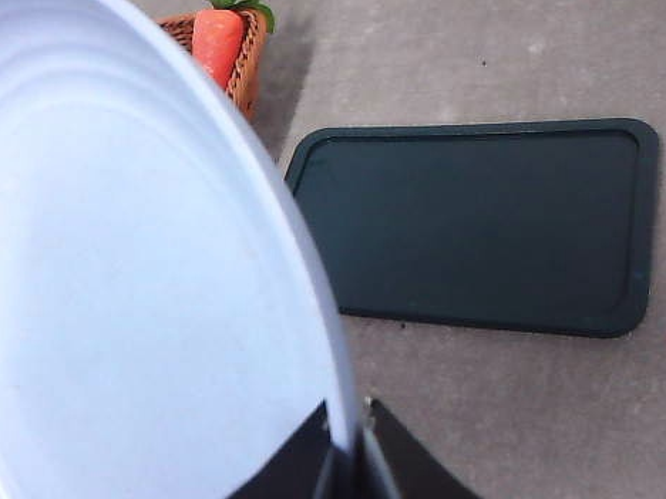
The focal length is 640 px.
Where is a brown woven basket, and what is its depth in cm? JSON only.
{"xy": [242, 88], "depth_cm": 51.2}
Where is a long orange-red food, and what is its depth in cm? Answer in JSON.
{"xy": [217, 30], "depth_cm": 52.7}
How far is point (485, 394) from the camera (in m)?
0.38
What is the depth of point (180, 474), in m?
0.18
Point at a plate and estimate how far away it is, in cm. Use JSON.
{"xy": [115, 329], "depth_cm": 18.0}
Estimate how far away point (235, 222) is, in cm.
15.0
